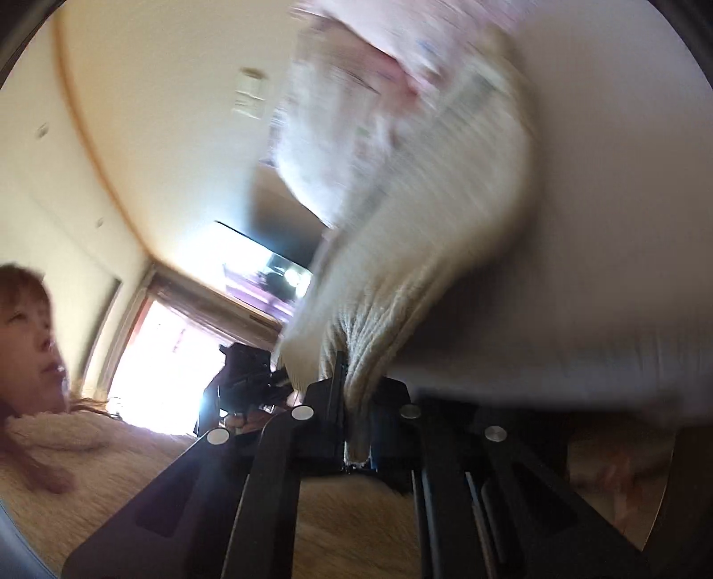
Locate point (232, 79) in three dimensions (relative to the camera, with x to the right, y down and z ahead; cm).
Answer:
(-38.0, -65.5, 60.0)

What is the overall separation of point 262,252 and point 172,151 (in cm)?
71.7

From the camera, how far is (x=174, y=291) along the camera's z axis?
9.859ft

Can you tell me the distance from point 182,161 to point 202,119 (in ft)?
1.176

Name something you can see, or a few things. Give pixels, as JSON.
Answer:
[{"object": "sweater", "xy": [445, 232]}]

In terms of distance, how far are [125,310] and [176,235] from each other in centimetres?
185.9

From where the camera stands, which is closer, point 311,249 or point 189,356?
point 311,249

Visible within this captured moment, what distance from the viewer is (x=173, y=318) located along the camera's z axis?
304.9 centimetres

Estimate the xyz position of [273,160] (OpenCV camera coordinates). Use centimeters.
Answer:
(-29.1, -46.4, 86.9)

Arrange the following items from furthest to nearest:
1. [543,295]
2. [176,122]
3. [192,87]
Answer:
[176,122]
[192,87]
[543,295]

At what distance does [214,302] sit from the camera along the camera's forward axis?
310.8 cm

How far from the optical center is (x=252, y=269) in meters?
1.484

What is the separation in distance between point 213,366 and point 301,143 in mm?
3301

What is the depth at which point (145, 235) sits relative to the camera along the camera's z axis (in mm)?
2283

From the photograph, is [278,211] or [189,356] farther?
[189,356]

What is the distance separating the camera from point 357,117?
48.3 cm

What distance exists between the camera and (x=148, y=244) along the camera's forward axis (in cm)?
250.5

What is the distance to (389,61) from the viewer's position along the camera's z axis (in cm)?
38.7
